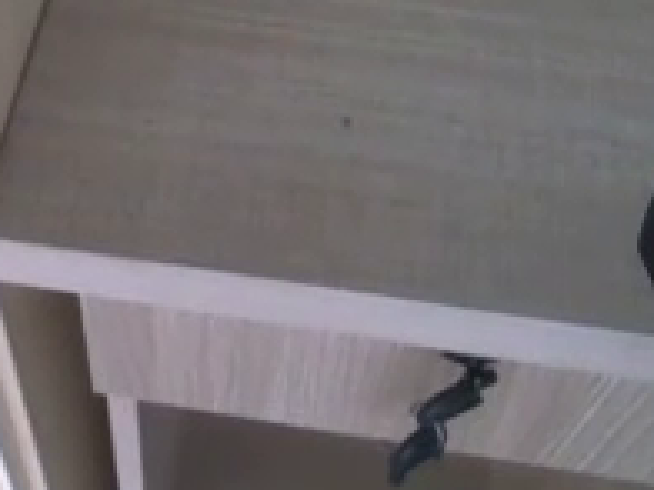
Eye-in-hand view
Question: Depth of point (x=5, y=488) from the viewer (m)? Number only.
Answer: 0.545

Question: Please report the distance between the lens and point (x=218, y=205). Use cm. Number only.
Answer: 38.6

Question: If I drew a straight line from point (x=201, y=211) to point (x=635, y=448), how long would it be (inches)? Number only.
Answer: 8.7

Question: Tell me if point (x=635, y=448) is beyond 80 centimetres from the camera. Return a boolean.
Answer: false

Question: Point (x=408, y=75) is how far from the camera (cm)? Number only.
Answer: 42.9

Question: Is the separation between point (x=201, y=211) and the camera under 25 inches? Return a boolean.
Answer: true

